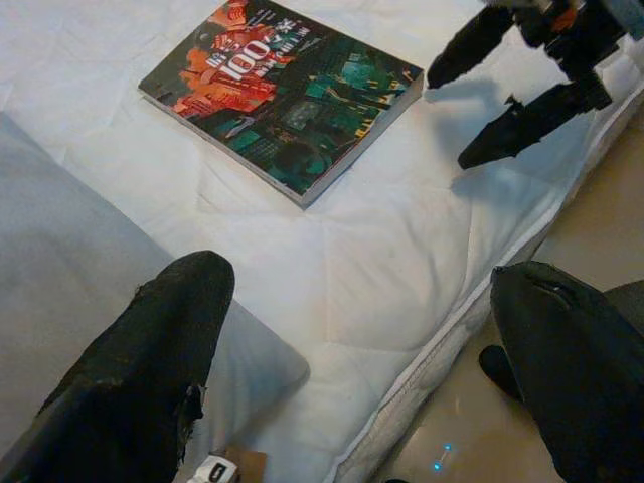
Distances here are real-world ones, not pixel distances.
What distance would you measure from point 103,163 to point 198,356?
0.325m

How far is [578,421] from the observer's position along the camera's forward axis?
6.9 cm

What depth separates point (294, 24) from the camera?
37.1 cm

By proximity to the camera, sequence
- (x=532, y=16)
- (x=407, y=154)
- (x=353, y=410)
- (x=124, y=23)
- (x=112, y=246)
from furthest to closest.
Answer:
1. (x=124, y=23)
2. (x=407, y=154)
3. (x=353, y=410)
4. (x=532, y=16)
5. (x=112, y=246)

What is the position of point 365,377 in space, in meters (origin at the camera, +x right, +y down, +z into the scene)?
(0.026, 0.090, 0.282)

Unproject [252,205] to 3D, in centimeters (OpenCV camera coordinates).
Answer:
(-5.6, -2.9, 30.8)

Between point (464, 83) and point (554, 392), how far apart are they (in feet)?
1.054

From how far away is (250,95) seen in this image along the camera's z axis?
34.4cm

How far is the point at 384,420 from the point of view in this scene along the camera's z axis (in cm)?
32.7

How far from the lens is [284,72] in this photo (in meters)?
0.349

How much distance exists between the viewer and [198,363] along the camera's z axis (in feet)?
0.263

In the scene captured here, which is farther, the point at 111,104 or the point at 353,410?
the point at 111,104

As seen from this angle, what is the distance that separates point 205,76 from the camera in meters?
0.359

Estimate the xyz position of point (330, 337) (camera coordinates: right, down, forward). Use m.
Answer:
(0.002, 0.062, 0.276)

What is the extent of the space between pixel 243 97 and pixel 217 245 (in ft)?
0.435

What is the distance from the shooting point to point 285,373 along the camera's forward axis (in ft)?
0.789

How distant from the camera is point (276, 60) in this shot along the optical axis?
0.356 meters

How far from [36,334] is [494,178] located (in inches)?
12.06

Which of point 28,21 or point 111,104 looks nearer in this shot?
point 111,104

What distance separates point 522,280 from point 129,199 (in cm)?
30.9

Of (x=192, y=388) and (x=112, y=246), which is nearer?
(x=192, y=388)

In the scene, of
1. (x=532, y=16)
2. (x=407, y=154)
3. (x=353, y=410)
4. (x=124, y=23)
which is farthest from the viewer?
(x=124, y=23)

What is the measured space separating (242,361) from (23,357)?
9.5cm
